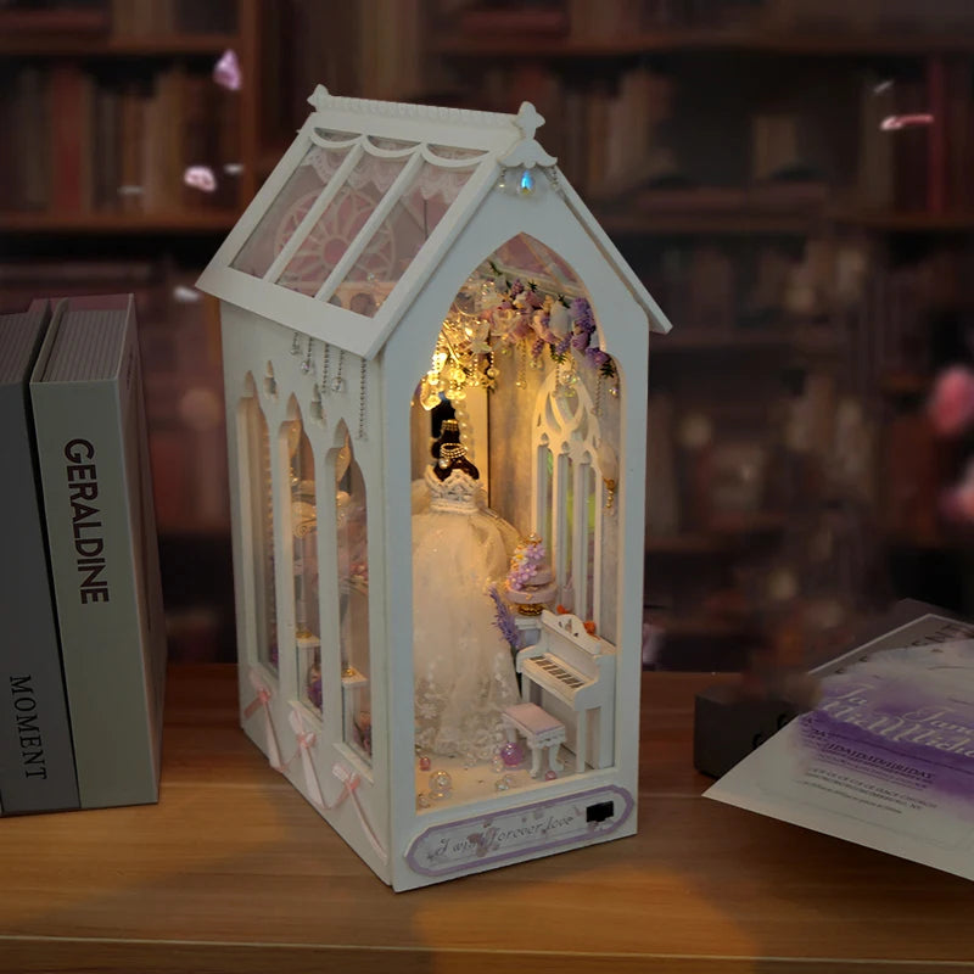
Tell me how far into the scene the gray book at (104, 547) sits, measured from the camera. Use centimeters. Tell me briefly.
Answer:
In camera coordinates, the gray book at (104, 547) has a depth of 76.3 cm.
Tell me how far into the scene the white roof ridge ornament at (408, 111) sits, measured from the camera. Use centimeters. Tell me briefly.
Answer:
In camera coordinates, the white roof ridge ornament at (408, 111) has a depth of 74.2 cm.
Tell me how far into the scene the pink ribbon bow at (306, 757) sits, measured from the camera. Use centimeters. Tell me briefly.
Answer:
In camera coordinates, the pink ribbon bow at (306, 757) has a depth of 78.8 cm.
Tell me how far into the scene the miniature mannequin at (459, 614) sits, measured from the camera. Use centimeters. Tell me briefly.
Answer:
In camera coordinates, the miniature mannequin at (459, 614) has a depth of 81.0 cm.
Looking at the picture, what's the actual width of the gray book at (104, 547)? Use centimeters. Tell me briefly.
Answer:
Edge to edge, the gray book at (104, 547) spans 3.5 cm.
